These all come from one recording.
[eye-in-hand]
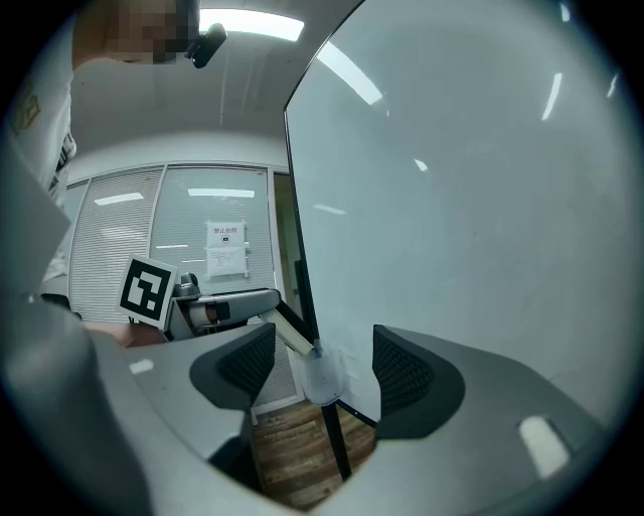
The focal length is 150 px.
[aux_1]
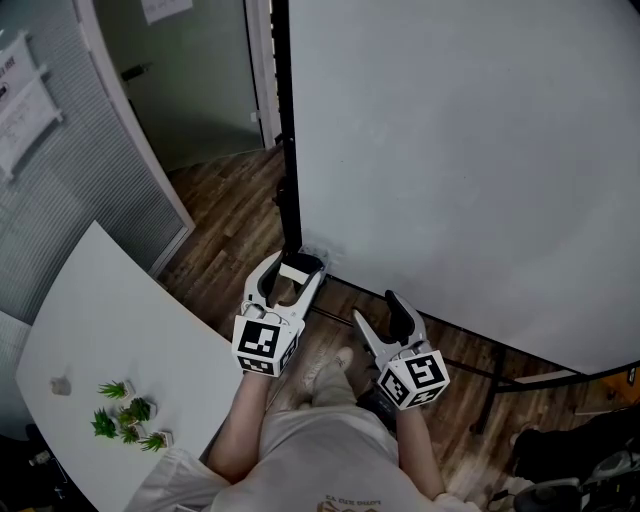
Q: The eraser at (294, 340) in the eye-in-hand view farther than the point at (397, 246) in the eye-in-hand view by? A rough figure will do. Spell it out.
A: Thirty-five millimetres
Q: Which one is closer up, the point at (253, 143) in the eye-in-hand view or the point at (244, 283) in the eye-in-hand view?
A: The point at (244, 283) in the eye-in-hand view
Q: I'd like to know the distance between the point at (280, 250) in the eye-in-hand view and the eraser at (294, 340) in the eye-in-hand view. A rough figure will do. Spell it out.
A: One thousand two hundred forty-seven millimetres
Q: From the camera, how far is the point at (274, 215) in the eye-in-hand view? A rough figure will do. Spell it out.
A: One thousand three hundred ninety-one millimetres
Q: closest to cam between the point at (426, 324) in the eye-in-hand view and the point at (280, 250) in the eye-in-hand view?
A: The point at (426, 324) in the eye-in-hand view
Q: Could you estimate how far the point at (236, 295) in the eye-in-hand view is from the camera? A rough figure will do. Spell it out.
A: One hundred fifty-four millimetres
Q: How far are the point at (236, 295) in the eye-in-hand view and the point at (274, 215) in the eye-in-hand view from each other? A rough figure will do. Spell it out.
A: One thousand three hundred sixty millimetres
